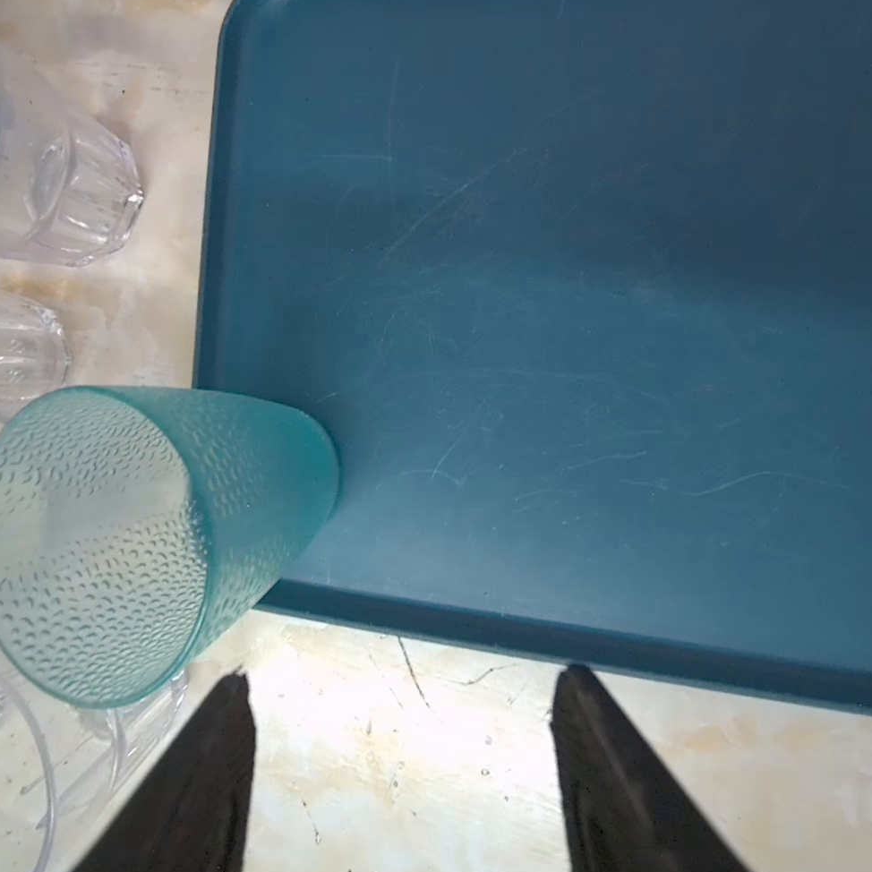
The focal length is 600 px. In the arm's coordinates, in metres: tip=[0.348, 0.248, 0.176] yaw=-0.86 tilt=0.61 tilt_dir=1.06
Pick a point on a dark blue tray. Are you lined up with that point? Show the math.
Dark blue tray: at (745, 255)
Going straight down, the gripper lands at: (496, 540)
Offset right in the picture ≈ 0.098 m
Offset up in the picture ≈ 0.106 m
Picture right, in the arm's axes = (cos(yaw), sin(yaw)) = (cos(-0.86), sin(-0.86)) = (0.652, -0.758)
Picture up, in the arm's axes = (-sin(yaw), cos(yaw)) = (0.758, 0.652)
Move = offset right × picture right + offset up × picture up = 0.098 × (0.652, -0.758) + 0.106 × (0.758, 0.652) = (0.144, -0.005) m
Target = tip + move = (0.348, 0.248) + (0.144, -0.005) = (0.492, 0.243) m
Distance to move = √(0.144² + (-0.005)²) = 0.144 m
Lined up (within 0.02 m)? 0.144 ≥ 0.02, so no
